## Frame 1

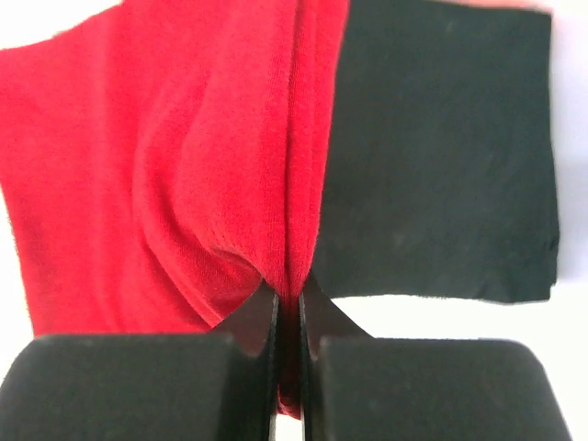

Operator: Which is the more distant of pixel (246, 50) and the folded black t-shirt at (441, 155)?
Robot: the folded black t-shirt at (441, 155)
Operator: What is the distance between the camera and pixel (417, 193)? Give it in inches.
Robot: roughly 10.0 inches
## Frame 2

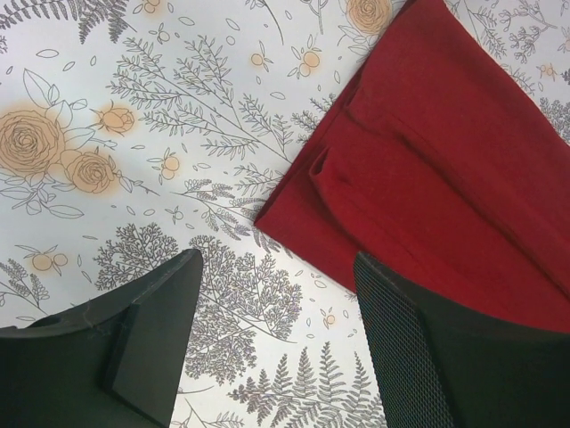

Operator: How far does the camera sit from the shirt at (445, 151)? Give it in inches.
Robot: roughly 11.3 inches
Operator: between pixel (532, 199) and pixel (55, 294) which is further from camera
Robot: pixel (532, 199)
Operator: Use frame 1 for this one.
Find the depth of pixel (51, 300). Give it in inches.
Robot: roughly 7.8 inches
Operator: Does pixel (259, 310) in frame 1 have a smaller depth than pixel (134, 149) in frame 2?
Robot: yes
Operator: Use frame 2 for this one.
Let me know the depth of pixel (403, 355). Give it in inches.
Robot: roughly 3.5 inches
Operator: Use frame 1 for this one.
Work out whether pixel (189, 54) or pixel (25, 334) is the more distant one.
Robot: pixel (25, 334)
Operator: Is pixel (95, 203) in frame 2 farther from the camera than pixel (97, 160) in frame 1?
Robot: yes
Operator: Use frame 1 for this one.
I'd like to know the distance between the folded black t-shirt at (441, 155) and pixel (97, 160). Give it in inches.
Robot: roughly 8.7 inches
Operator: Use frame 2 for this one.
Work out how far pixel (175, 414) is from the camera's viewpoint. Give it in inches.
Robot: roughly 10.2 inches
